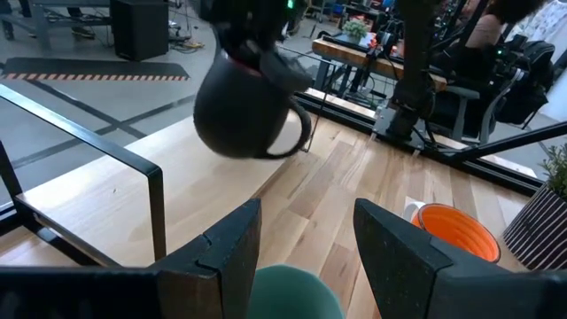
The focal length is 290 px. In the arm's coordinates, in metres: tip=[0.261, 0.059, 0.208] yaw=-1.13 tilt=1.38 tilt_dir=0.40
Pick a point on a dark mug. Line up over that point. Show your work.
Dark mug: pixel (244, 110)
Spot straight below the gripper: below the picture
Error right in the picture ≈ -0.045 m
Error up in the picture ≈ 0.189 m
Picture right, in the arm's axes = (cos(yaw), sin(yaw)) = (cos(-1.13), sin(-1.13)) = (0.427, -0.904)
Picture up, in the arm's axes = (-sin(yaw), cos(yaw)) = (0.904, 0.427)
Move = error right × picture right + error up × picture up = -0.045 × (0.427, -0.904) + 0.189 × (0.904, 0.427) = (0.152, 0.121) m
Goal = tip + move = (0.261, 0.059) + (0.152, 0.121) = (0.413, 0.180) m
Length of the move = √(0.152² + 0.121²) = 0.194 m
Lined up to begin with (within 0.02 m)? 0.194 ≥ 0.02, so no
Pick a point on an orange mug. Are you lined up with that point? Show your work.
Orange mug: pixel (456, 232)
Spot straight below the gripper: below the picture
Error right in the picture ≈ 0.227 m
Error up in the picture ≈ 0.166 m
Picture right, in the arm's axes = (cos(yaw), sin(yaw)) = (cos(-1.13), sin(-1.13)) = (0.427, -0.904)
Picture up, in the arm's axes = (-sin(yaw), cos(yaw)) = (0.904, 0.427)
Move = error right × picture right + error up × picture up = 0.227 × (0.427, -0.904) + 0.166 × (0.904, 0.427) = (0.247, -0.134) m
Goal = tip + move = (0.261, 0.059) + (0.247, -0.134) = (0.508, -0.075) m
Length of the move = √(0.247² + (-0.134)²) = 0.281 m
Lined up (within 0.02 m)? 0.281 ≥ 0.02, so no
